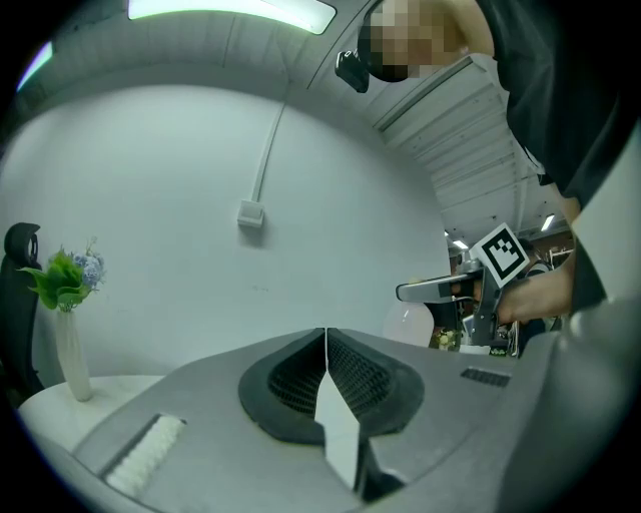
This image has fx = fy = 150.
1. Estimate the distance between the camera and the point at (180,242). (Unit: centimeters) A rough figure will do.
approx. 41 cm
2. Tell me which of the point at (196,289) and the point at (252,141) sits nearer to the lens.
the point at (196,289)
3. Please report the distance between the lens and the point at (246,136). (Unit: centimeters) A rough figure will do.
approx. 58 cm
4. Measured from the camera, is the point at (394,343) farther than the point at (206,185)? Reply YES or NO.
NO
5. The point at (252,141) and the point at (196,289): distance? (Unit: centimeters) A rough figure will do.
approx. 69 cm
